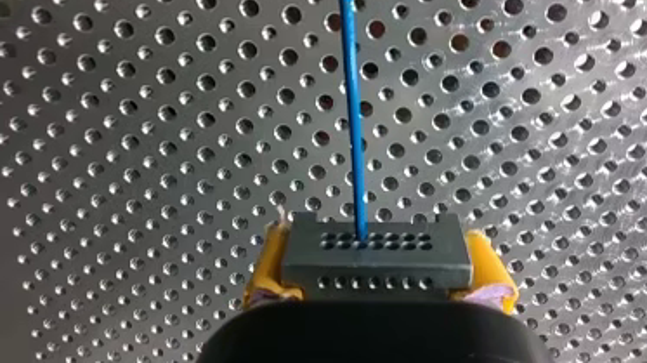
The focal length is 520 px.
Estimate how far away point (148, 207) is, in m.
0.298
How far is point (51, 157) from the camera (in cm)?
28.7
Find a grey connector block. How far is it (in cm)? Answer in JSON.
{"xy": [410, 263], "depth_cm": 11.3}
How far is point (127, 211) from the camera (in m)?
0.300
